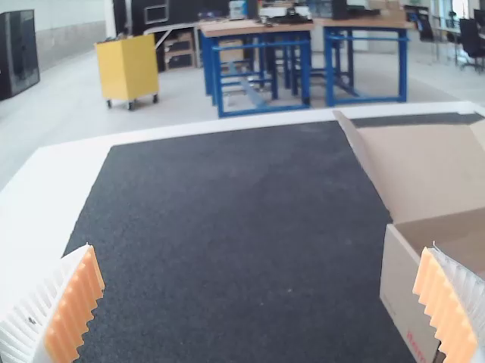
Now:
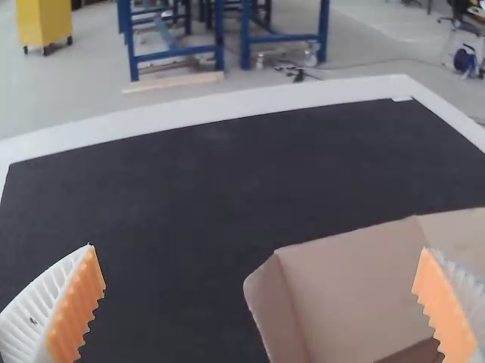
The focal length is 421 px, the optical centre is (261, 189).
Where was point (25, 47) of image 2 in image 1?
[109, 101]
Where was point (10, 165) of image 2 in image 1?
[112, 146]
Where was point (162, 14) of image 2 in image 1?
[249, 78]
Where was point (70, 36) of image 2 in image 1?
[156, 95]
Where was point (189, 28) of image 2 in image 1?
[276, 93]
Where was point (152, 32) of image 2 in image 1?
[240, 95]
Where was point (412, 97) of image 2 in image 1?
[475, 112]
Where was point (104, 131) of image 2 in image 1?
[202, 128]
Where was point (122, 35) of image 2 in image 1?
[209, 97]
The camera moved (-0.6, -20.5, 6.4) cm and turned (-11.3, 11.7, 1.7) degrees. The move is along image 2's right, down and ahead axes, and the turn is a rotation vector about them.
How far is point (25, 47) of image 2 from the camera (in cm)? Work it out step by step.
In image 1: (109, 101)
Lens distortion: too large to triangulate
Estimated depth: about 405.4 cm
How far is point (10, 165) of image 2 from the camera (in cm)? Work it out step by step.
In image 1: (112, 146)
Lens distortion: too large to triangulate
Estimated depth: about 73.2 cm
